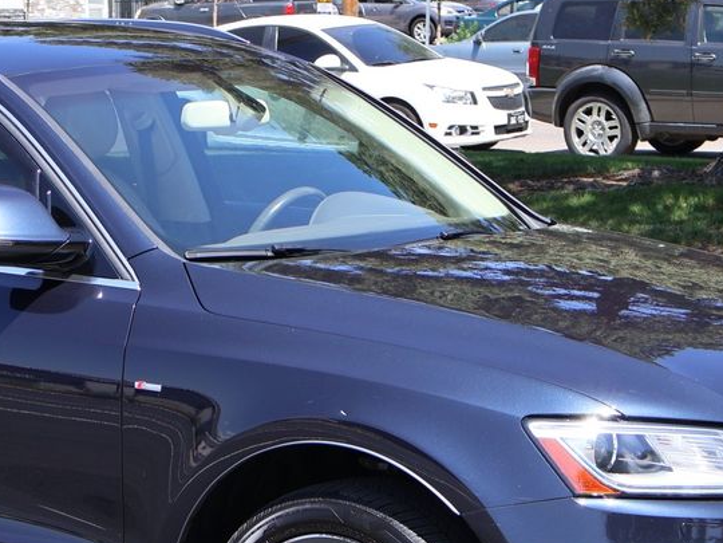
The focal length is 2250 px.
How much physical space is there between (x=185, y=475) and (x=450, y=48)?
100ft

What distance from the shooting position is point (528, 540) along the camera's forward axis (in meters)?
4.73

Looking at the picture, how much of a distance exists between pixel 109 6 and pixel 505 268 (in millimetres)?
55755

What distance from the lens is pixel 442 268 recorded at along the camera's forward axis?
216 inches

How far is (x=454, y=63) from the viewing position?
84.4 feet

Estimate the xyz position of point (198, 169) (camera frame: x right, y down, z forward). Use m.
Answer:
(-0.42, -0.26, 5.79)

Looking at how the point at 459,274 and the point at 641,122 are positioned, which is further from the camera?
the point at 641,122

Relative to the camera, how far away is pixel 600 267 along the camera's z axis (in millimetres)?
5725

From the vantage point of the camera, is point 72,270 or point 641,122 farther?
point 641,122

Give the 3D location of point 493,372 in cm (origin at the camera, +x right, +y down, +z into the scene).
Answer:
(28, 22, 485)

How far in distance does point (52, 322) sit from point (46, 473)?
0.37m

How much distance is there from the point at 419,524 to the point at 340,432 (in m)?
0.26

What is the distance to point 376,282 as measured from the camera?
5286 millimetres

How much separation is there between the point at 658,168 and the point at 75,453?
54.4 feet

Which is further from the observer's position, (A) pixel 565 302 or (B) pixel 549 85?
(B) pixel 549 85

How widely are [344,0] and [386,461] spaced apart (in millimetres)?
45175

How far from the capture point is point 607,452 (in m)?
4.74

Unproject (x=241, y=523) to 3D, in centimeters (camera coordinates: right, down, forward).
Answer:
(-28, 59, 521)

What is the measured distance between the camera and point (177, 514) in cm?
516

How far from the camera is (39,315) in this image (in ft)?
17.7

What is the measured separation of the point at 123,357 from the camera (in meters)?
5.24
